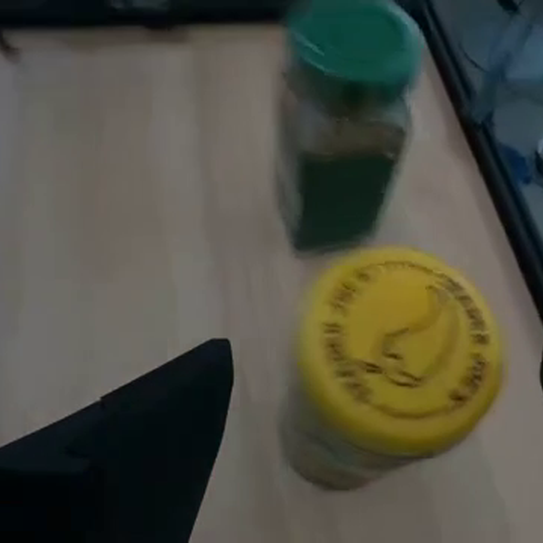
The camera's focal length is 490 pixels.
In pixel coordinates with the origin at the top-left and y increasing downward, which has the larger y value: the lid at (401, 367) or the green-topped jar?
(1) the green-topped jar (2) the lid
2
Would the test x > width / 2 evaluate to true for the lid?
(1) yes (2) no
1
